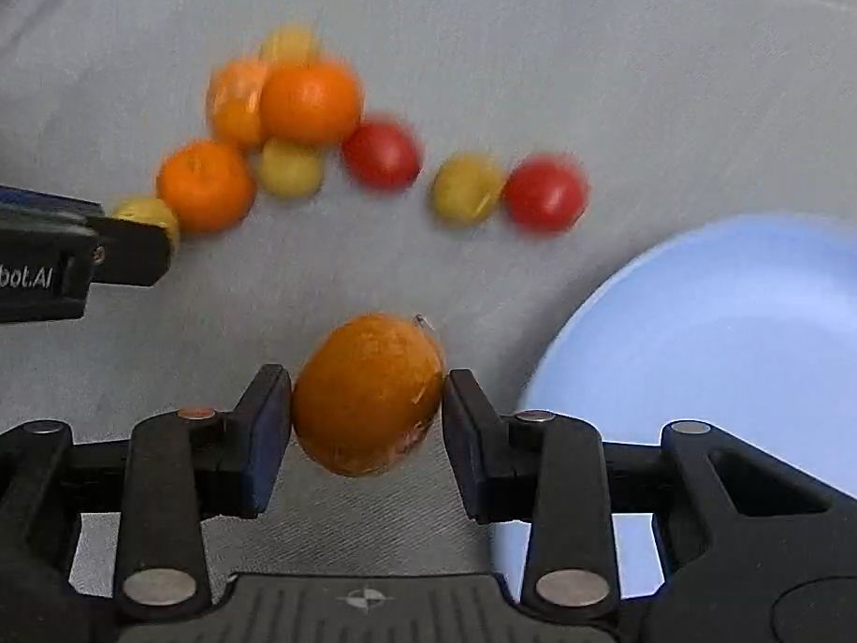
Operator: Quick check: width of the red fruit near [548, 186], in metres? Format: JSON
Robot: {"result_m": 0.032}
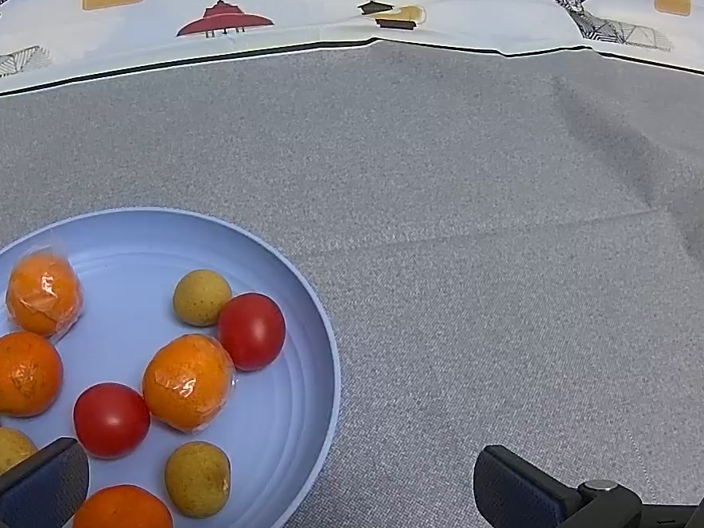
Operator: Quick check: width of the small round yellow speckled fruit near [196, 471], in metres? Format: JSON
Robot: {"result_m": 0.025}
